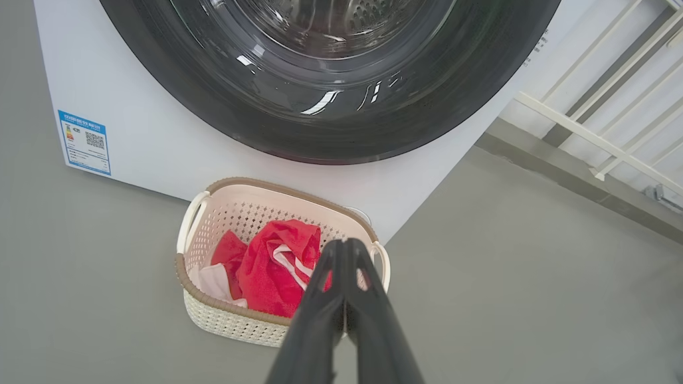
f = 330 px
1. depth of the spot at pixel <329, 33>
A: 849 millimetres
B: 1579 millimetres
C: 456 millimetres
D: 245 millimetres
C: 456 millimetres
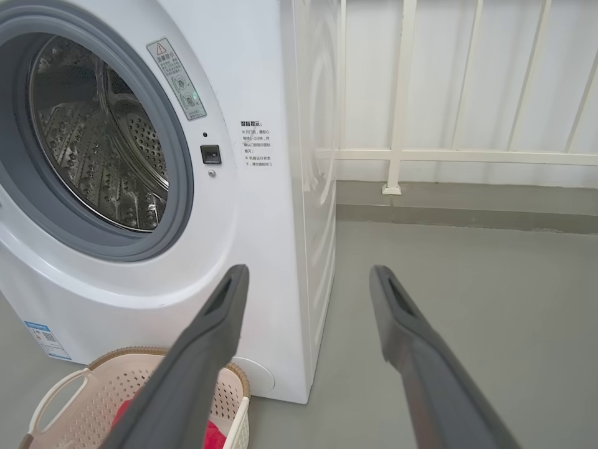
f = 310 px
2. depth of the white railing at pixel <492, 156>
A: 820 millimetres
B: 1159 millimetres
B: 1159 millimetres
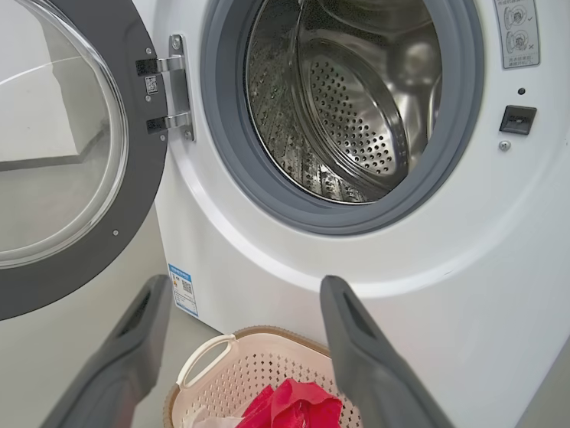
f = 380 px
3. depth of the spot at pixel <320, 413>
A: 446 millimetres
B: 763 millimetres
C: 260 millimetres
A: 446 millimetres
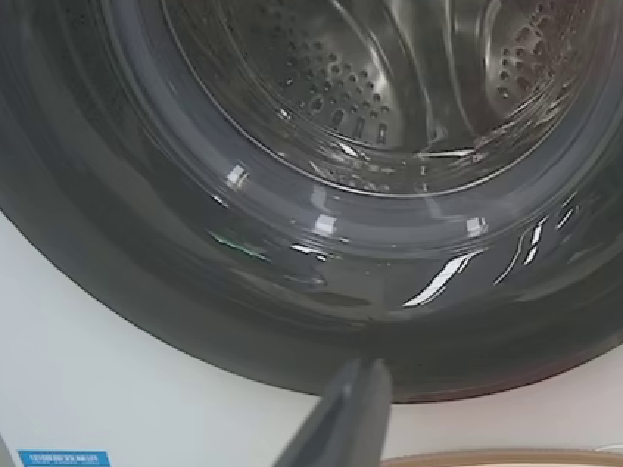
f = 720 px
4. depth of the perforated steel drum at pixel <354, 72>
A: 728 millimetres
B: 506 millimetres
B: 506 millimetres
